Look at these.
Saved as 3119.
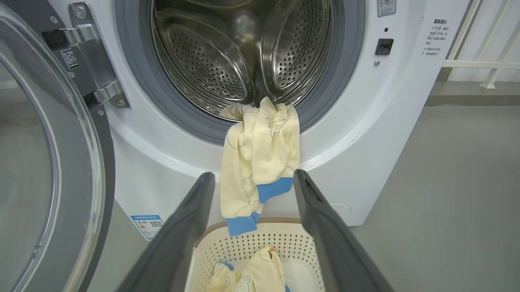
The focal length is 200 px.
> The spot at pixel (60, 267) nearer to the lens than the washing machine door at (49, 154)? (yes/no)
yes
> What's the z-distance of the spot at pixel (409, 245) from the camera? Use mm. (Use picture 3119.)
488 millimetres
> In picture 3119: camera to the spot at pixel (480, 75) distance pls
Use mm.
1211 millimetres
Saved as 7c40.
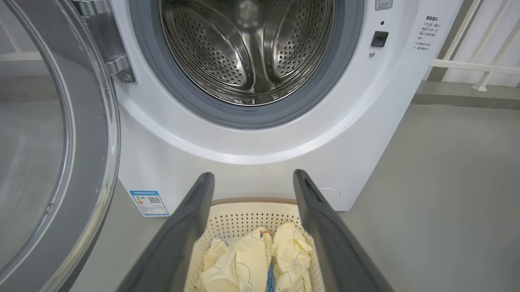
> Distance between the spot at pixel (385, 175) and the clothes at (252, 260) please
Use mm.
562 millimetres
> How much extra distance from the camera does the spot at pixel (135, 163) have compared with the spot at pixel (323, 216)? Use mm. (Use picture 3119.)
267 millimetres
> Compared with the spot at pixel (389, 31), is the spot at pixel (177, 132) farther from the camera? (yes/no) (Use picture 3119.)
yes
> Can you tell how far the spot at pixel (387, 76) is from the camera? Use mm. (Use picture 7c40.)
318 millimetres
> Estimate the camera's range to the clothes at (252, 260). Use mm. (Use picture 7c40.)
398 millimetres
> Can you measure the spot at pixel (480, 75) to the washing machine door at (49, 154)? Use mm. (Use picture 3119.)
1989 millimetres
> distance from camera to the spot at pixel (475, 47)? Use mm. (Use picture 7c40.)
1115 millimetres
